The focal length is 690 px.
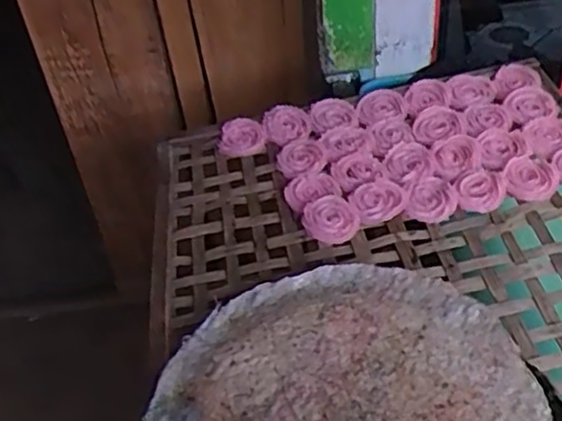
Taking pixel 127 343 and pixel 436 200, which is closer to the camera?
pixel 436 200

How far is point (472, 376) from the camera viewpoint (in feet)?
2.246

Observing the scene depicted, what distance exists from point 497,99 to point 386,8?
25.0 centimetres

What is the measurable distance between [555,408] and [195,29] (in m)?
1.082

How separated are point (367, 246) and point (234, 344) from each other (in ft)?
0.764

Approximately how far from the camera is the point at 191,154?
1115 millimetres

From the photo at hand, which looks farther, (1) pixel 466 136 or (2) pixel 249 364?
(1) pixel 466 136

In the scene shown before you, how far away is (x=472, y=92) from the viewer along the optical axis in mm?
1083

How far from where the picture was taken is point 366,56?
120.8cm

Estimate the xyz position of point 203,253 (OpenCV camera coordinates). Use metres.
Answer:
(-0.104, 0.057, 0.931)

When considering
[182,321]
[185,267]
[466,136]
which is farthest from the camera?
[466,136]

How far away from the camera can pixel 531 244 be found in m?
0.836

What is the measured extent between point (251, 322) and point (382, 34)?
62.5 centimetres

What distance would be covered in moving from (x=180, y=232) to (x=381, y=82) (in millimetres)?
485

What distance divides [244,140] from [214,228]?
199 mm

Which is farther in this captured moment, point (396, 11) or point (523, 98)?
point (396, 11)

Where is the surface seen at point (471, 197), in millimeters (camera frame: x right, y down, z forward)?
(254, -17, 908)

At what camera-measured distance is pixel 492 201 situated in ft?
2.965

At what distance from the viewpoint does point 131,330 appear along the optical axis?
2.038 m

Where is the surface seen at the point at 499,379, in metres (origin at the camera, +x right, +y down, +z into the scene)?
(0.216, 0.168, 0.675)

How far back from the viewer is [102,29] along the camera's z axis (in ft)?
5.203

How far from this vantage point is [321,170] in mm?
1007

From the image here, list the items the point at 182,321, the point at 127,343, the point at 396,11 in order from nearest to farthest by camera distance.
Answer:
the point at 182,321
the point at 396,11
the point at 127,343
